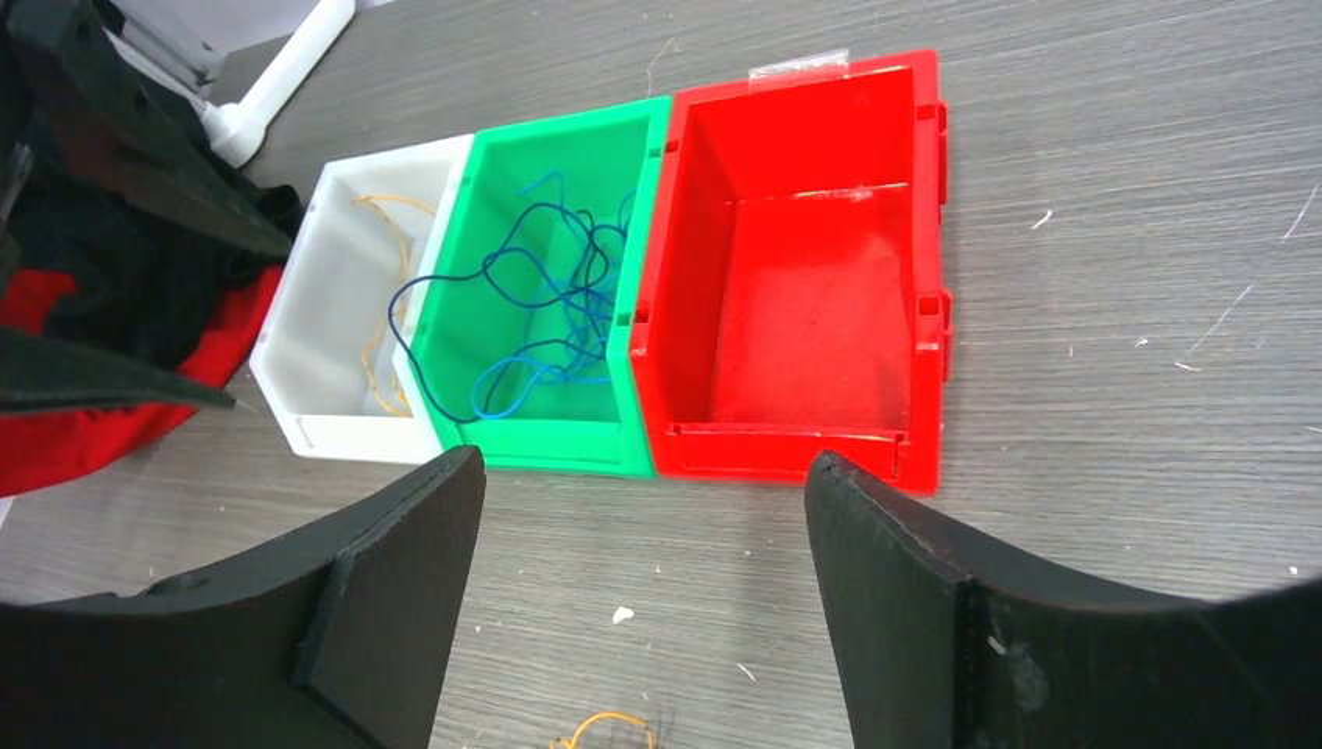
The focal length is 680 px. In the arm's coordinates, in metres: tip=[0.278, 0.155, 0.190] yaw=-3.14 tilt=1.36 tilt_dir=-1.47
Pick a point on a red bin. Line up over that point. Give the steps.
Red bin: pixel (791, 331)
Where the gripper would land: (806, 589)
Gap right in the image ≈ 0.006 m, ignoring height (the point only appears left of the landing spot because of the viewpoint)
Gap up in the image ≈ 0.126 m
Image right, in the arm's axes = (cos(yaw), sin(yaw)) = (cos(-3.14), sin(-3.14)) = (-1.000, -0.002)
Image up, in the arm's axes = (-sin(yaw), cos(yaw)) = (0.002, -1.000)
Move = gap right * image right + gap up * image up = 0.006 * (-1.000, -0.002) + 0.126 * (0.002, -1.000) = (-0.006, -0.126) m
Goal = tip + move = (0.278, 0.155) + (-0.006, -0.126) = (0.272, 0.029) m
Length of the move = sqrt((-0.006)^2 + (-0.126)^2) = 0.126 m
Lined up to begin with (within 0.02 m)? 0.126 >= 0.02, so no
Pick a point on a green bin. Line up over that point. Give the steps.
Green bin: pixel (571, 429)
Where the gripper would land: (806, 589)
Gap right in the image ≈ -0.095 m
Gap up in the image ≈ 0.073 m
Image right, in the arm's axes = (cos(yaw), sin(yaw)) = (cos(-3.14), sin(-3.14)) = (-1.000, -0.002)
Image up, in the arm's axes = (-sin(yaw), cos(yaw)) = (0.002, -1.000)
Move = gap right * image right + gap up * image up = -0.095 * (-1.000, -0.002) + 0.073 * (0.002, -1.000) = (0.095, -0.073) m
Goal = tip + move = (0.278, 0.155) + (0.095, -0.073) = (0.373, 0.082) m
Length of the move = sqrt(0.095^2 + (-0.073)^2) = 0.120 m
Lined up to begin with (within 0.02 m)? 0.120 >= 0.02, so no
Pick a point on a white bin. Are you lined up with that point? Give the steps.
White bin: pixel (342, 269)
Where the gripper would land: (806, 589)
Gap right in the image ≈ -0.263 m
Gap up in the image ≈ 0.206 m
Image right, in the arm's axes = (cos(yaw), sin(yaw)) = (cos(-3.14), sin(-3.14)) = (-1.000, -0.002)
Image up, in the arm's axes = (-sin(yaw), cos(yaw)) = (0.002, -1.000)
Move = gap right * image right + gap up * image up = -0.263 * (-1.000, -0.002) + 0.206 * (0.002, -1.000) = (0.263, -0.205) m
Goal = tip + move = (0.278, 0.155) + (0.263, -0.205) = (0.541, -0.050) m
Length of the move = sqrt(0.263^2 + (-0.205)^2) = 0.333 m
Lined up (within 0.02 m)? 0.333 >= 0.02, so no
